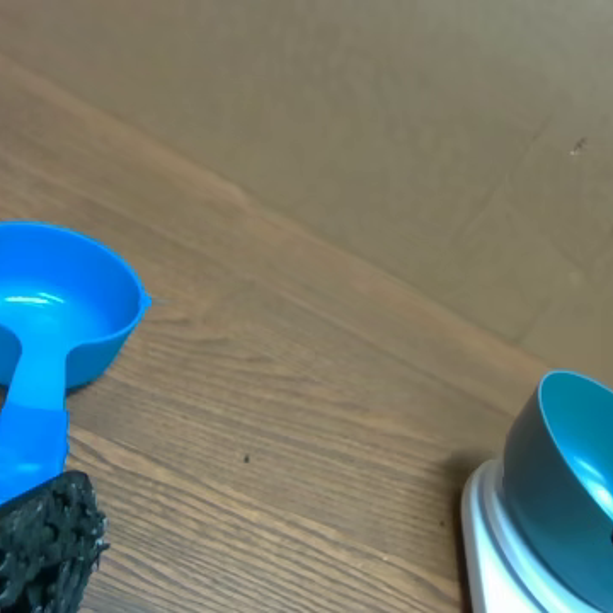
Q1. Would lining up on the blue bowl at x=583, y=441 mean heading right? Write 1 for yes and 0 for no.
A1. 1

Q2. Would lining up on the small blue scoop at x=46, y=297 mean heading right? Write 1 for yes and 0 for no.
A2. 0

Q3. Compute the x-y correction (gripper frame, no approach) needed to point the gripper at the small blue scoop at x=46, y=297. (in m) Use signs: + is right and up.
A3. -0.182, -0.058

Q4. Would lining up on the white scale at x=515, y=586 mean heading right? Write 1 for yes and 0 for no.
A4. 1

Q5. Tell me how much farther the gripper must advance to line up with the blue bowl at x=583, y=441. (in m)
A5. 0.264

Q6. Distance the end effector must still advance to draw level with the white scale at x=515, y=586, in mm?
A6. 147

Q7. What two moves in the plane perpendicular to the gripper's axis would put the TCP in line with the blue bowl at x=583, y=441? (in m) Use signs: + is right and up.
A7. 0.162, -0.206

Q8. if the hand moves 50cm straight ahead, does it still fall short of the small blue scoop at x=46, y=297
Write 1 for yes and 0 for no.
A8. 0

